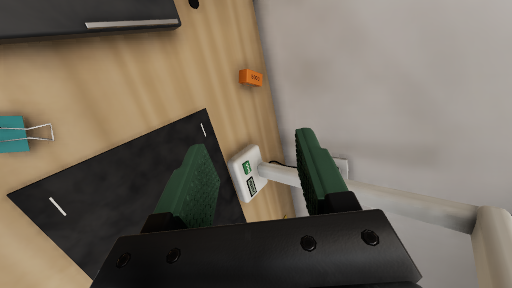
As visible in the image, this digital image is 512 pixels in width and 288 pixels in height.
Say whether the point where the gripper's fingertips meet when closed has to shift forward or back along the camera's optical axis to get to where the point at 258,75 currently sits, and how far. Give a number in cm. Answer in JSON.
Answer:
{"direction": "forward", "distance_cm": 34.4}

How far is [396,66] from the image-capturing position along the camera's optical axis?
36.6cm

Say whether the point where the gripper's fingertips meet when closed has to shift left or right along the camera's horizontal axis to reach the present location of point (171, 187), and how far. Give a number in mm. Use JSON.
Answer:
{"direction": "left", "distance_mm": 41}

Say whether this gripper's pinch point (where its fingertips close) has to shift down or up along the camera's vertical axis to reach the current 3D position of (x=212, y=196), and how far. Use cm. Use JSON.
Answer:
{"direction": "down", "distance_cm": 2.5}

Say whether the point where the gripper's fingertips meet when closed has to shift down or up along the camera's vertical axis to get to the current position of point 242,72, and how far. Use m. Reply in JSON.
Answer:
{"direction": "up", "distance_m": 0.182}

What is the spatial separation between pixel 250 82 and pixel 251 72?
0.078 ft

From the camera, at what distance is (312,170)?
88mm

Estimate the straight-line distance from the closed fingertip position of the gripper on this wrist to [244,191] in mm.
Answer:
362

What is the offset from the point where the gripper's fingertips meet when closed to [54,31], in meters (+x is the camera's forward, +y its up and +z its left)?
(0.076, 0.133, 0.220)

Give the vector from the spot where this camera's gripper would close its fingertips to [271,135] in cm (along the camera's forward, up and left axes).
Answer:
(46.5, 3.6, -5.1)

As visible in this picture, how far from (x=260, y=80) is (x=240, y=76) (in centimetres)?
5.5

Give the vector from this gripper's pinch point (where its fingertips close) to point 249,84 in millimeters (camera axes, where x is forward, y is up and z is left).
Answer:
(342, 159, 15)

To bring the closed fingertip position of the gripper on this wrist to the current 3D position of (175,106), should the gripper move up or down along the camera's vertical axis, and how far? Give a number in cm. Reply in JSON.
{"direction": "up", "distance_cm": 8.0}

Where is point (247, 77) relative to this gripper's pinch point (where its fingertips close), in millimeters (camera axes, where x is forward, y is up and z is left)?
(316, 168, 19)

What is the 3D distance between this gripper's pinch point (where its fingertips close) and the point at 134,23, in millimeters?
270

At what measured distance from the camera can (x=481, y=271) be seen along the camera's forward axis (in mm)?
212

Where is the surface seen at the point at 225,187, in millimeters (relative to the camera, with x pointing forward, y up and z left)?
(463, -107, 75)

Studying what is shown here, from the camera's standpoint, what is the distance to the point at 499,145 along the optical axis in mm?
331

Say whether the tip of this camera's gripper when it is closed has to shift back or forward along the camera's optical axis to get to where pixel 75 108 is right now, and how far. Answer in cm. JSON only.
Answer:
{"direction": "forward", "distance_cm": 11.9}
